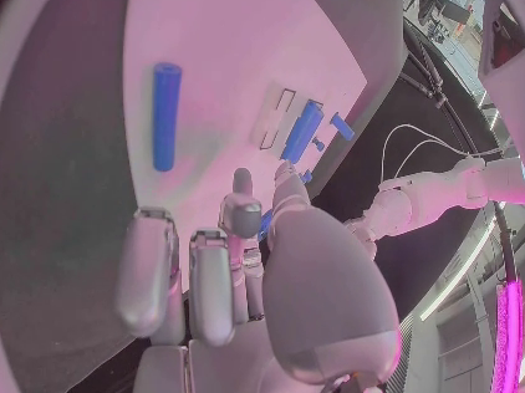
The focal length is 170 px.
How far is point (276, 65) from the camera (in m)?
0.116
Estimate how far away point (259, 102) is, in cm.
13.3
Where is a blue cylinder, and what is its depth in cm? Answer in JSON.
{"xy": [167, 113], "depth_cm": 6.9}
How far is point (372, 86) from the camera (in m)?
0.328
